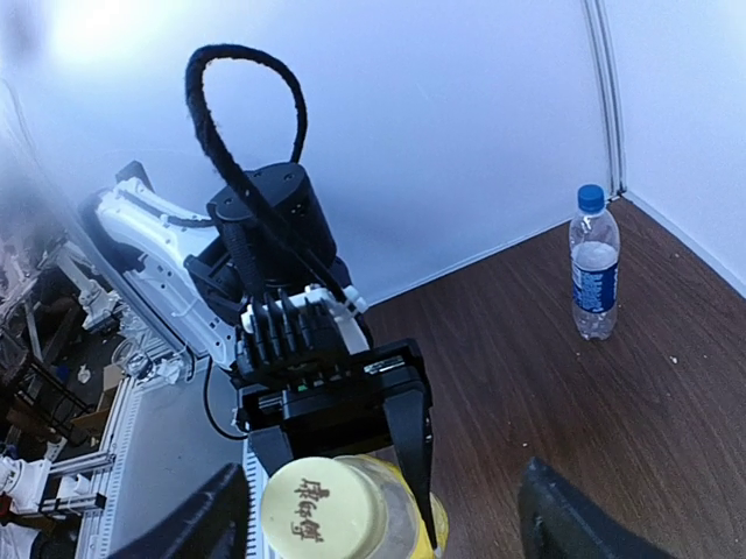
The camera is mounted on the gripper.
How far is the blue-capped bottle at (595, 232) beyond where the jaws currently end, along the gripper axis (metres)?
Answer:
Around 0.319m.
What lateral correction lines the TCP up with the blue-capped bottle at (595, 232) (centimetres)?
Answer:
Right: 23.7cm.
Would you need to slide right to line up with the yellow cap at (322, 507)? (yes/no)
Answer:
No.
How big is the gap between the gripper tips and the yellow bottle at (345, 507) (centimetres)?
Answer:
Around 1.7cm.
